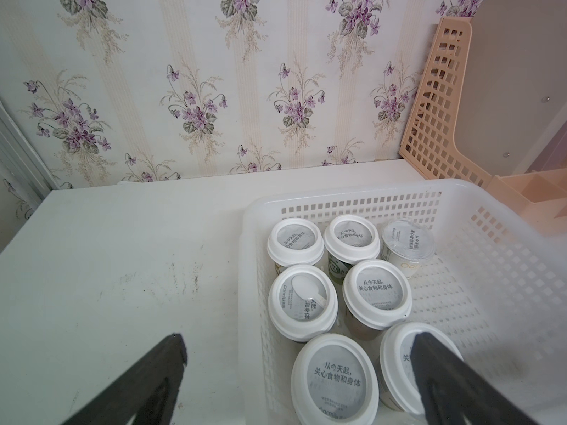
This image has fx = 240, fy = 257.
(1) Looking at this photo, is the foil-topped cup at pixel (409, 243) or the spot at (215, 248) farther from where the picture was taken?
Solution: the spot at (215, 248)
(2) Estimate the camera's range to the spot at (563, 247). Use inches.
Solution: about 15.0 in
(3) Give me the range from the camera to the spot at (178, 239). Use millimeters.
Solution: about 413 mm
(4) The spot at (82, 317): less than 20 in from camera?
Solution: yep
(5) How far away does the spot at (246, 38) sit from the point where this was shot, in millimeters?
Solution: about 440 mm
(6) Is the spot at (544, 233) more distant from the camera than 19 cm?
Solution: yep
